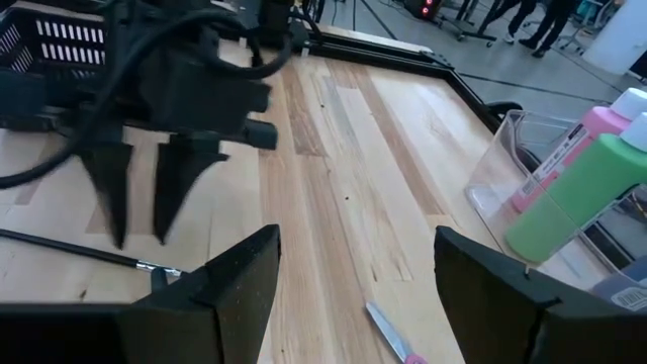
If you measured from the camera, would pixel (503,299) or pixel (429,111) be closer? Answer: Pixel (503,299).
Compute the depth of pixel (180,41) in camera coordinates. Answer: About 171 millimeters.
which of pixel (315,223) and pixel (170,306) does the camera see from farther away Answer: Pixel (315,223).
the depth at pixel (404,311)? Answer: About 268 millimeters.
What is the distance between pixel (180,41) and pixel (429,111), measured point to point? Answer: About 463 millimeters.
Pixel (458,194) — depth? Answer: About 406 millimeters.
